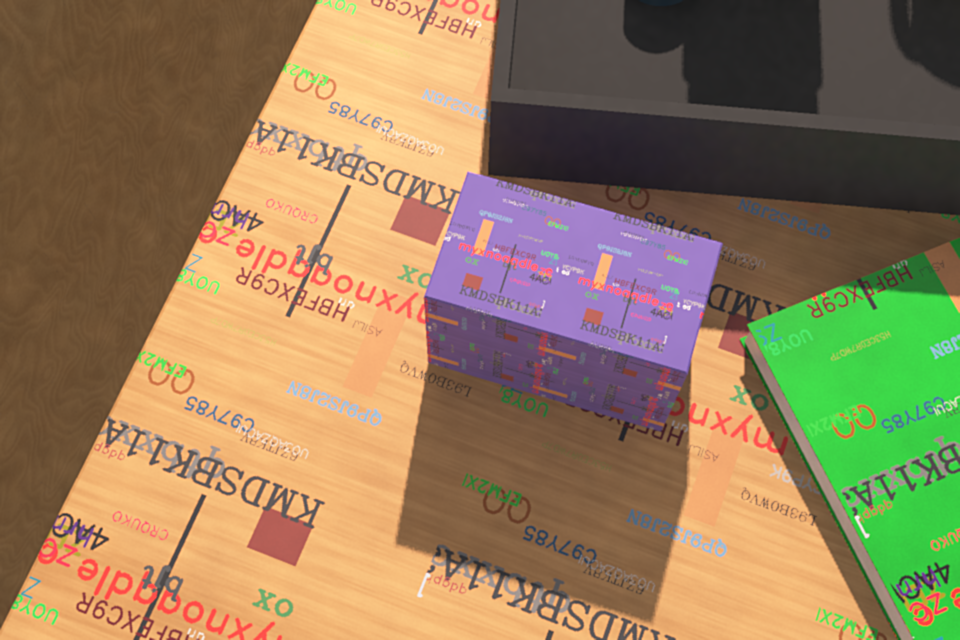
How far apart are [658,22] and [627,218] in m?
0.176

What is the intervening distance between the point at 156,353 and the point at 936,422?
0.368m

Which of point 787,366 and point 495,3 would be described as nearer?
point 787,366

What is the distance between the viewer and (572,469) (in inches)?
26.26

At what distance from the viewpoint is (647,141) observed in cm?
67.4

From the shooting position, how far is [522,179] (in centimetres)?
72.1

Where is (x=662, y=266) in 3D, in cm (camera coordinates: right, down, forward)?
(7.8, -2.3, 61.2)

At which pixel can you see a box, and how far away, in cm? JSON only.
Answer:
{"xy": [567, 300], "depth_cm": 60.6}

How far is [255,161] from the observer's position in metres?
0.723

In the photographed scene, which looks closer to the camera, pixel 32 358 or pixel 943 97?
pixel 943 97

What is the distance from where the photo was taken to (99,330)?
1.095m

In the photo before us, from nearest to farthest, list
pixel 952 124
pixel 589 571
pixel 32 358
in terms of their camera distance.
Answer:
1. pixel 589 571
2. pixel 952 124
3. pixel 32 358

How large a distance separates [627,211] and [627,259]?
107mm

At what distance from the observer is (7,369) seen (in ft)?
3.154

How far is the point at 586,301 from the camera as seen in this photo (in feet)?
1.986

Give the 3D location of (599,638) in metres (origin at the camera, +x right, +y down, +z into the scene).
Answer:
(0.054, 0.143, 0.639)

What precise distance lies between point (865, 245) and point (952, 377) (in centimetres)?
8.4

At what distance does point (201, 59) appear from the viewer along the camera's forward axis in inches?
43.34
